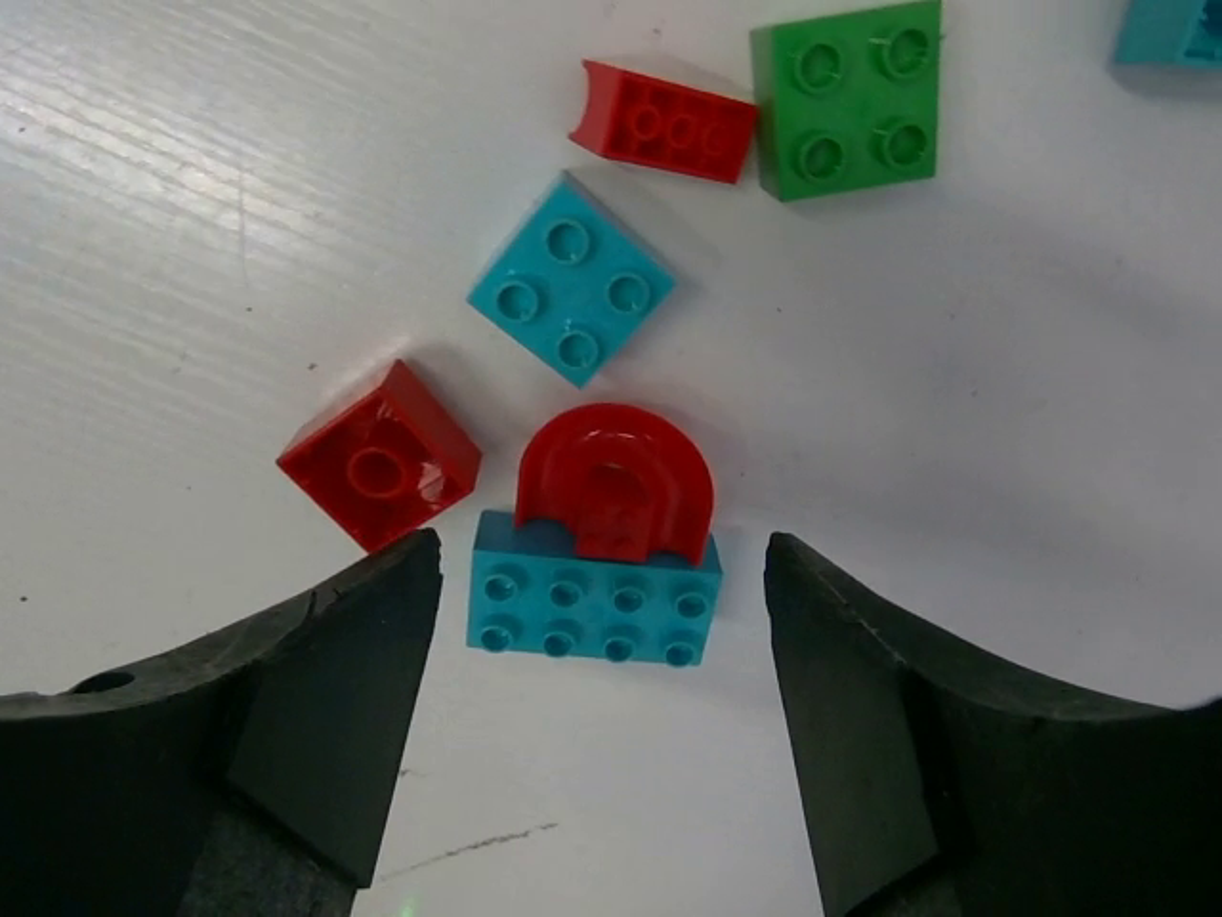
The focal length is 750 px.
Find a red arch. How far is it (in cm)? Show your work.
Location: (613, 472)
Endpoints: (520, 474), (713, 490)
Apparent size = sqrt((713 - 520)^2 + (490 - 474)^2) = 194 px
Real size ≈ 4.8 cm
Distance = focal length * real size / apparent size = 750 * 4.8 / 194 = 18.6 cm
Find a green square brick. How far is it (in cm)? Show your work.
Location: (846, 85)
Endpoints: (760, 116), (939, 87)
Apparent size = sqrt((939 - 760)^2 + (116 - 87)^2) = 181 px
Real size ≈ 3.4 cm
Distance = focal length * real size / apparent size = 750 * 3.4 / 181 = 14.1 cm
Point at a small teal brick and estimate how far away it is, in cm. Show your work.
Location: (541, 600)
Endpoints: (473, 578), (715, 608)
Apparent size = sqrt((715 - 473)^2 + (608 - 578)^2) = 244 px
Real size ≈ 6.2 cm
Distance = focal length * real size / apparent size = 750 * 6.2 / 244 = 19.1 cm
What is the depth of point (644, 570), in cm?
18.9
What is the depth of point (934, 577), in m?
0.219
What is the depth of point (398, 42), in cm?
14.8
